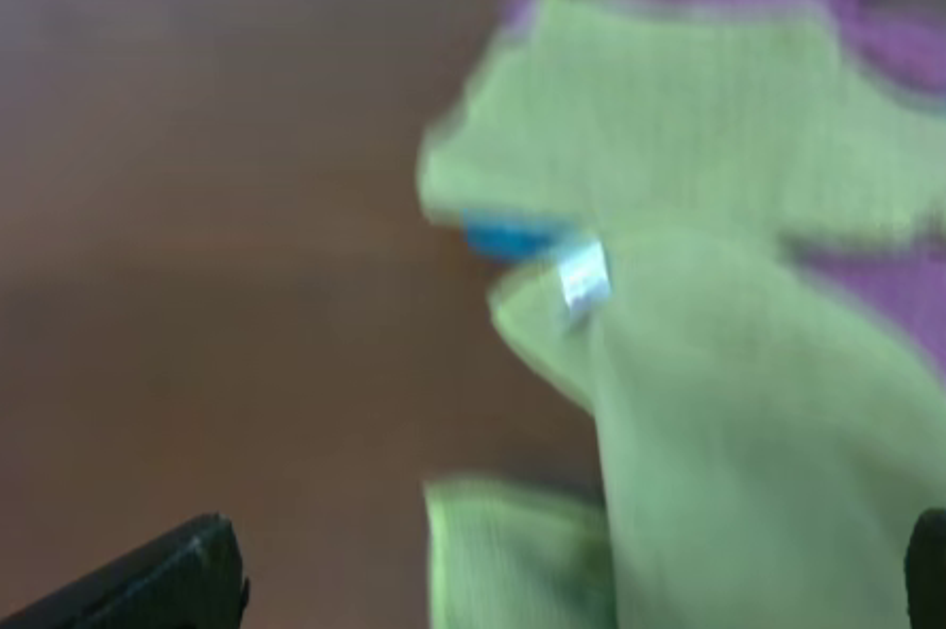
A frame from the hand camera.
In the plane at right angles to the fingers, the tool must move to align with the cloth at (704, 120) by 2.3 inches right and 1.0 inches up.
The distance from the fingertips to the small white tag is 7.1 inches.
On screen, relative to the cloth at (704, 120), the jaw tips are lower.
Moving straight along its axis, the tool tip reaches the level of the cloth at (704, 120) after 9.2 inches.
